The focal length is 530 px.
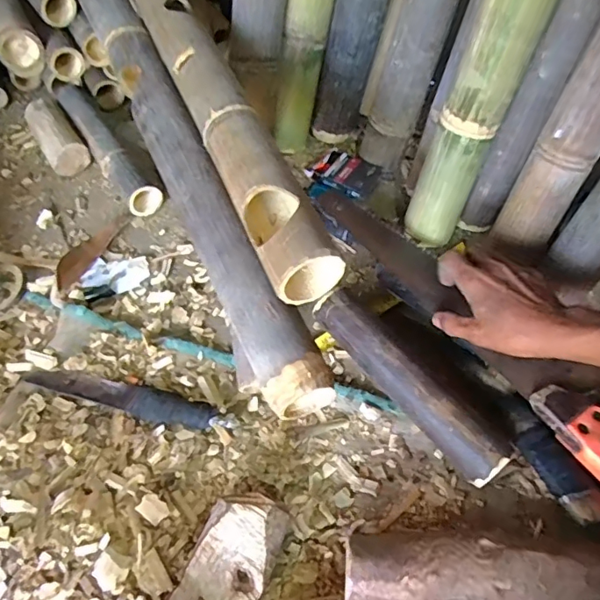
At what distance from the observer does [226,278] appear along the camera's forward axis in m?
0.47

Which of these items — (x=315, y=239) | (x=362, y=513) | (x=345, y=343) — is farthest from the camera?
(x=345, y=343)

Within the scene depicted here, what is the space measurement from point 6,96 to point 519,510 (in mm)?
1011

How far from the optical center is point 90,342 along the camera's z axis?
661mm

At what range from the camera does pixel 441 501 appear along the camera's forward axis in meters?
0.54

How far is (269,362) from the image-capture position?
16.72 inches

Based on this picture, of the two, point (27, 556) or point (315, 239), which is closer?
point (315, 239)

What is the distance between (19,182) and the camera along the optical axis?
2.740 ft

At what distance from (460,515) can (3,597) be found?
454 millimetres

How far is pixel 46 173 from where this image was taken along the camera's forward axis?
33.19 inches

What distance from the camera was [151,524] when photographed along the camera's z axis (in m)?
0.54

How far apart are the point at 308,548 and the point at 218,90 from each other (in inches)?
18.34

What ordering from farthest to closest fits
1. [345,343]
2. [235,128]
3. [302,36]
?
[302,36] > [345,343] > [235,128]

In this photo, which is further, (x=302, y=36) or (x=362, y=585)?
(x=302, y=36)

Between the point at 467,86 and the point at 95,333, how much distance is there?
52.7 cm

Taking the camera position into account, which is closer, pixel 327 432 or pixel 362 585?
pixel 362 585

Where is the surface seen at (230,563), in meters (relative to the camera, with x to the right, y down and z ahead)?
(-0.063, 0.239, 0.477)

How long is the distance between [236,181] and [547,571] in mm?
434

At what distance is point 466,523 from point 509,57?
477 millimetres

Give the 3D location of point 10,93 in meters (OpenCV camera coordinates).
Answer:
(-0.511, -0.365, 0.929)

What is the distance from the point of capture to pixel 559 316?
0.49 m

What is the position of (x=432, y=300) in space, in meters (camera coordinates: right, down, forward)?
(0.157, 0.001, 0.625)

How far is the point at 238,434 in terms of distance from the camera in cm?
58.9
